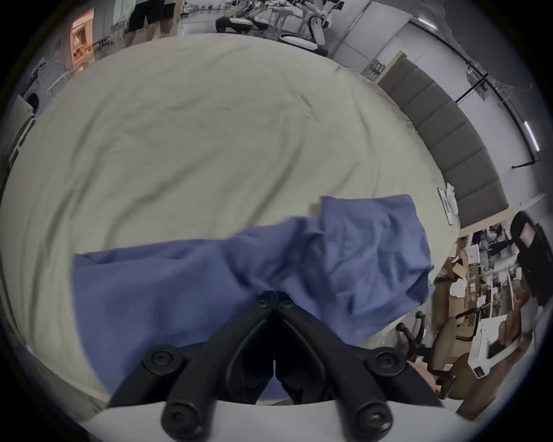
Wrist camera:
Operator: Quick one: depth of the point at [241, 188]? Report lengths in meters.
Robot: Close to 0.161 m.
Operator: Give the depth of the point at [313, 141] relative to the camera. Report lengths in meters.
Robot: Depth: 0.227 m.
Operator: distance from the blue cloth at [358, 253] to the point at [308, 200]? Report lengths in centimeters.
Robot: ~8.1 cm
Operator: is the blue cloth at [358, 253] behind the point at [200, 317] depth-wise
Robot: Yes
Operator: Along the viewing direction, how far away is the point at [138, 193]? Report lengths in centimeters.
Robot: Looks like 12.3 cm.
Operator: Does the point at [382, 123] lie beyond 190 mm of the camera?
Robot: Yes
